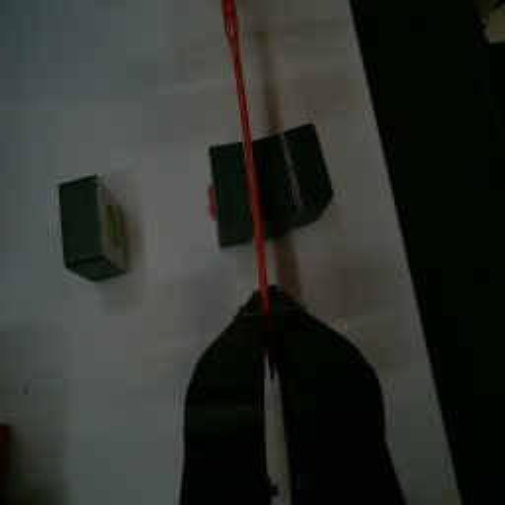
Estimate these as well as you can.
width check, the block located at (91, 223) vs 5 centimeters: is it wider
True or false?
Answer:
false
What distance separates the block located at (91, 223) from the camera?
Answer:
It's roughly 15.4 centimeters from the lens.
